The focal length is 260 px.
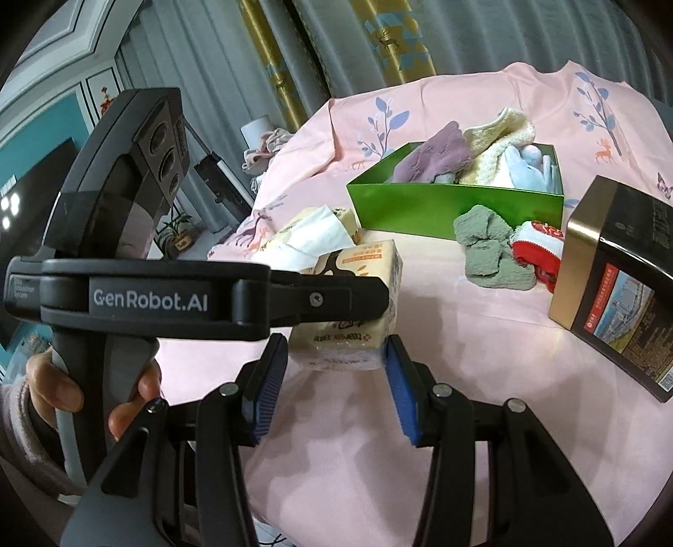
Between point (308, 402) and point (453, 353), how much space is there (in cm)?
11.6

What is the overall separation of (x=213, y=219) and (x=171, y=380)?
6.766 feet

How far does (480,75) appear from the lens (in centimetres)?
42.5

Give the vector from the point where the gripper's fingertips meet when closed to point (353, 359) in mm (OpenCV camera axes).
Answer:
(6, 2, -16)

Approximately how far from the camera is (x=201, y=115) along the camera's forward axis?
1338 millimetres

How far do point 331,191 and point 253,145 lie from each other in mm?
848

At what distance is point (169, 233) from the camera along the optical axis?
2026 millimetres

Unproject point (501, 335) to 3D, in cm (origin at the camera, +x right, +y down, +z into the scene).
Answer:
(12.7, 4.7, 16.7)

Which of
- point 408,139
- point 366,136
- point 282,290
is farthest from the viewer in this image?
point 366,136

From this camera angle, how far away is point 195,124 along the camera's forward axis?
139.6 centimetres

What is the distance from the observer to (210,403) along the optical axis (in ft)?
0.214

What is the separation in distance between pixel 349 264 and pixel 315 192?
469 millimetres

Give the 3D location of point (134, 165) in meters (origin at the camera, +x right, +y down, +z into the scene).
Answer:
(-0.079, -0.043, 0.070)

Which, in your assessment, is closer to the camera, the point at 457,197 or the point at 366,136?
the point at 457,197

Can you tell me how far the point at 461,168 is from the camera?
263mm

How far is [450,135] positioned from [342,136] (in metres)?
0.492

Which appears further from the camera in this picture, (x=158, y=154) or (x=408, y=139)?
(x=408, y=139)

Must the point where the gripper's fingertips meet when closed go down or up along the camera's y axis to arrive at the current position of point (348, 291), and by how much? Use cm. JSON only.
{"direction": "up", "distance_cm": 3.0}

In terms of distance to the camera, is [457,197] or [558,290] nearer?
[558,290]

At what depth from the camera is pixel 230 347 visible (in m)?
0.265

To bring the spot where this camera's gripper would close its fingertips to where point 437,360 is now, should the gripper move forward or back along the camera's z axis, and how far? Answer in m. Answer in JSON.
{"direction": "forward", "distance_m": 0.046}

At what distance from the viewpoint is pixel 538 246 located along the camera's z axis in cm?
17.1

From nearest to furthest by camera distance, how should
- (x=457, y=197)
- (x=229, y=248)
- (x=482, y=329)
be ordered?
(x=482, y=329), (x=457, y=197), (x=229, y=248)

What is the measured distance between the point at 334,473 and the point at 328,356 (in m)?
0.092

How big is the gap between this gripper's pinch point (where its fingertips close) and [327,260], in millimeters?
51

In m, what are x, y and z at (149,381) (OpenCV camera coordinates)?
(-0.083, 0.047, 0.084)

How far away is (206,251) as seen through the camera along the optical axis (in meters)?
1.821
